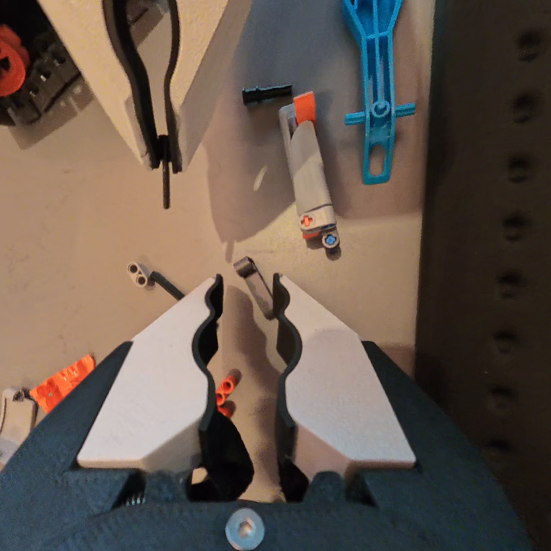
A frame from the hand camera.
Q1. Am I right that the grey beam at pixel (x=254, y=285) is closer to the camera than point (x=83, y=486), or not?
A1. No.

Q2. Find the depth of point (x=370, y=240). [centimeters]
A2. 15.8 cm.

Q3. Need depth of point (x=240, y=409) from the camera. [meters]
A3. 0.162 m.

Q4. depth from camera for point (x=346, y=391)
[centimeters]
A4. 7.7 cm.

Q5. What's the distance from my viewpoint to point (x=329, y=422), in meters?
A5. 0.068 m.

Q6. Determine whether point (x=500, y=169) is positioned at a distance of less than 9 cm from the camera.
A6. No.

